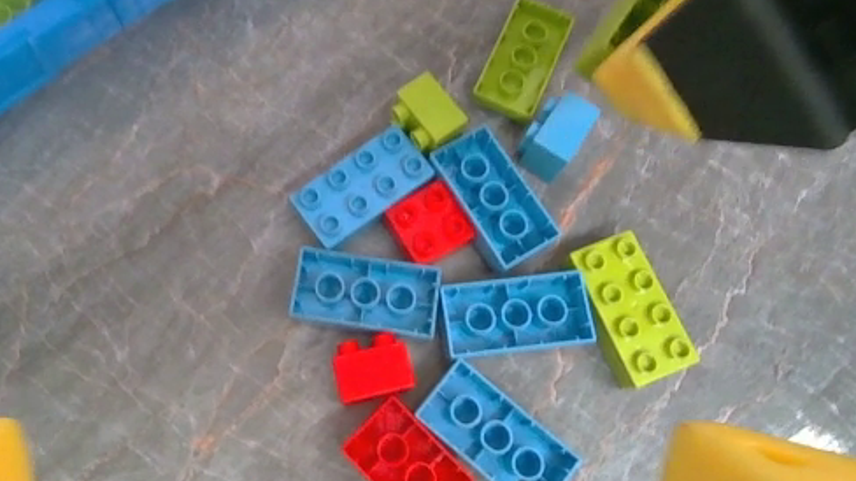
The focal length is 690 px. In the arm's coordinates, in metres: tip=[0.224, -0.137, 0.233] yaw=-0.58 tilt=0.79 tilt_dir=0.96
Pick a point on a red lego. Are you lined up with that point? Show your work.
Red lego: pixel (404, 462)
Where the gripper would land if lowered straight down: (338, 443)
Offset right in the image ≈ 0.027 m
Offset up in the image ≈ -0.007 m
Image right, in the arm's axes = (cos(yaw), sin(yaw)) = (cos(-0.58), sin(-0.58)) = (0.836, -0.548)
Image up, in the arm's axes = (-sin(yaw), cos(yaw)) = (0.548, 0.836)
Move = offset right × image right + offset up × image up = 0.027 × (0.836, -0.548) + (-0.007) × (0.548, 0.836) = (0.019, -0.021) m
Goal = tip + move = (0.224, -0.137) + (0.019, -0.021) = (0.243, -0.158) m
Distance to move = √(0.019² + (-0.021)²) = 0.028 m
Lined up (within 0.02 m)? 0.028 ≥ 0.02, so no
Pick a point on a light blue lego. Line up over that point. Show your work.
Light blue lego: pixel (513, 225)
Where the gripper would land if lowered straight down: (338, 443)
Offset right in the image ≈ 0.083 m
Offset up in the image ≈ 0.096 m
Image right, in the arm's axes = (cos(yaw), sin(yaw)) = (cos(-0.58), sin(-0.58)) = (0.836, -0.548)
Image up, in the arm's axes = (-sin(yaw), cos(yaw)) = (0.548, 0.836)
Move = offset right × image right + offset up × image up = 0.083 × (0.836, -0.548) + 0.096 × (0.548, 0.836) = (0.122, 0.035) m
Goal = tip + move = (0.224, -0.137) + (0.122, 0.035) = (0.346, -0.102) m
Distance to move = √(0.122² + 0.035²) = 0.127 m
Lined up before moving (within 0.02 m)? 0.127 ≥ 0.02, so no
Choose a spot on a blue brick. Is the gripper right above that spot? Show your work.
Blue brick: pixel (474, 418)
Where the gripper would land if lowered straight down: (338, 443)
Offset right in the image ≈ 0.058 m
Offset up in the image ≈ 0.010 m
Image right, in the arm's axes = (cos(yaw), sin(yaw)) = (cos(-0.58), sin(-0.58)) = (0.836, -0.548)
Image up, in the arm's axes = (-sin(yaw), cos(yaw)) = (0.548, 0.836)
Move = offset right × image right + offset up × image up = 0.058 × (0.836, -0.548) + 0.010 × (0.548, 0.836) = (0.054, -0.023) m
Goal = tip + move = (0.224, -0.137) + (0.054, -0.023) = (0.278, -0.160) m
Distance to move = √(0.054² + (-0.023)²) = 0.059 m
Lined up (within 0.02 m)? 0.059 ≥ 0.02, so no
